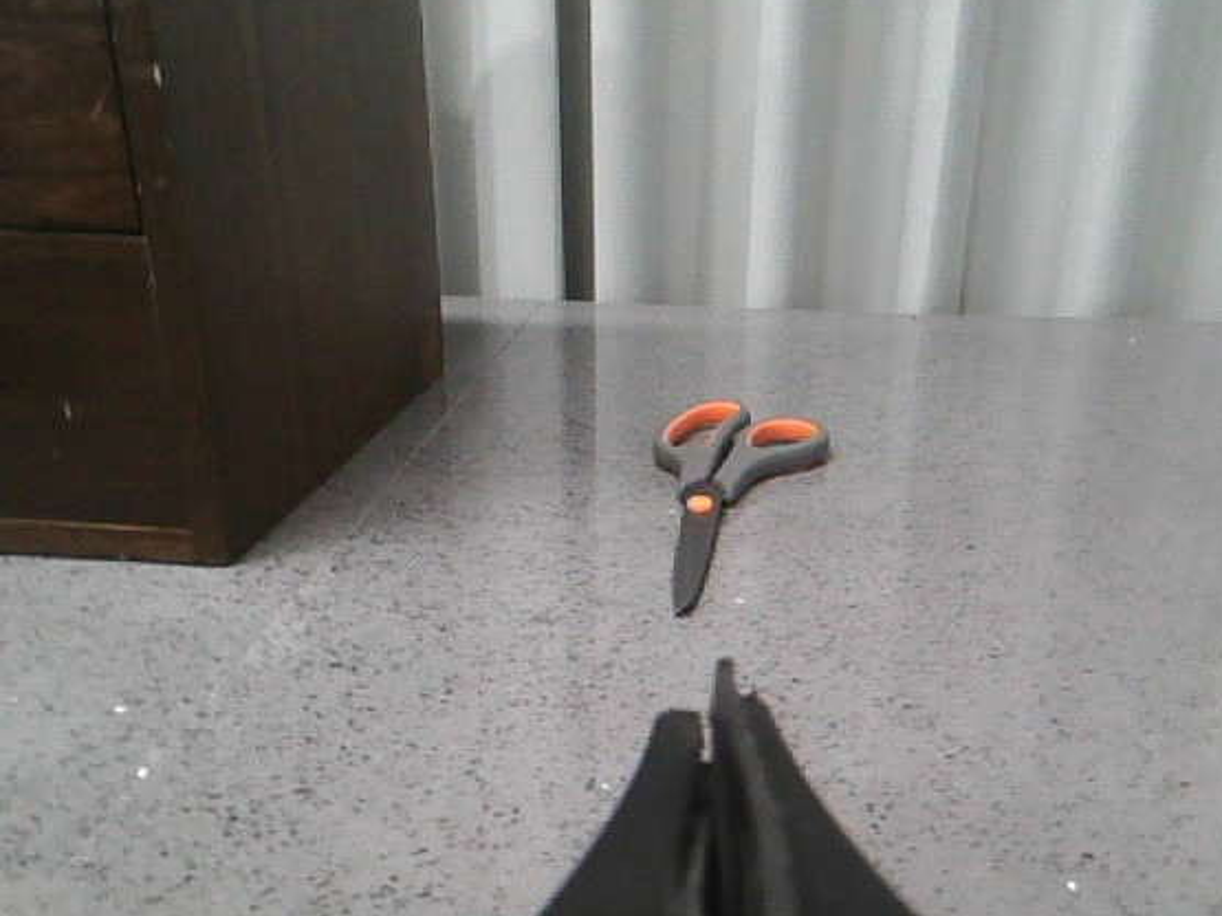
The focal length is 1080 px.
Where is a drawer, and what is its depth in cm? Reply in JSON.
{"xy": [91, 423], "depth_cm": 35.7}
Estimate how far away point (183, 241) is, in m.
0.335
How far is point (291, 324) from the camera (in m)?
0.412
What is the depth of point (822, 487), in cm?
47.0
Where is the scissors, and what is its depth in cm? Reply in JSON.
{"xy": [721, 456], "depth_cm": 48.5}
